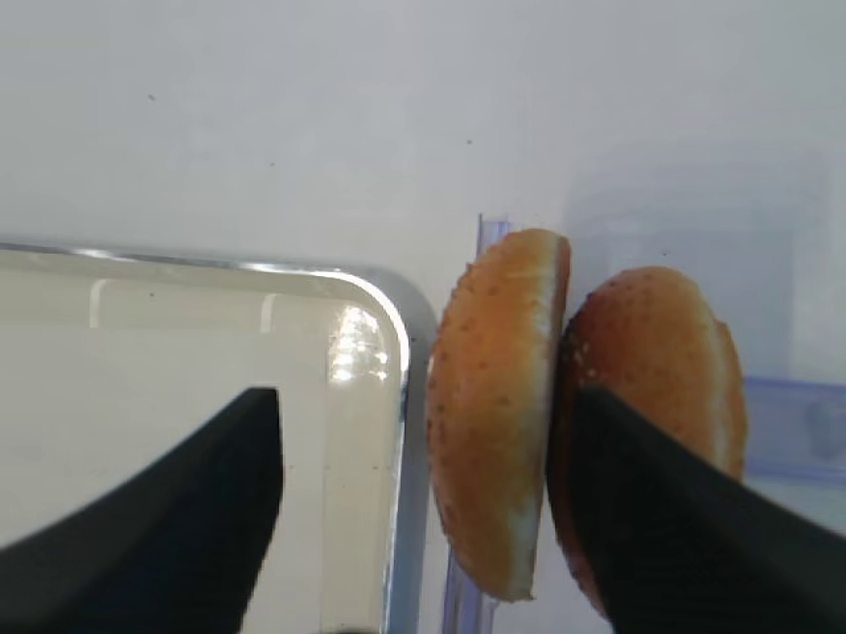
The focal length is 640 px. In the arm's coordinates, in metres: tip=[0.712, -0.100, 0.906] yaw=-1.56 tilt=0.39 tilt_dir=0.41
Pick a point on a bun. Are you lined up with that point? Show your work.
Bun: at (489, 399)
Spot straight below the gripper: (434, 414)
Error right in the image ~ 0.012 m
Error up in the image ~ 0.005 m
Image right, in the arm's axes = (cos(yaw), sin(yaw)) = (cos(-1.56), sin(-1.56)) = (0.011, -1.000)
Image up, in the arm's axes = (-sin(yaw), cos(yaw)) = (1.000, 0.011)
Move = error right * image right + error up * image up = 0.012 * (0.011, -1.000) + 0.005 * (1.000, 0.011) = (0.005, -0.012) m
Goal = tip + move = (0.712, -0.100) + (0.005, -0.012) = (0.717, -0.112) m
Length of the move = sqrt(0.005**2 + (-0.012)**2) = 0.013 m
Lined up (within 0.02 m)? 0.013 < 0.02, so yes
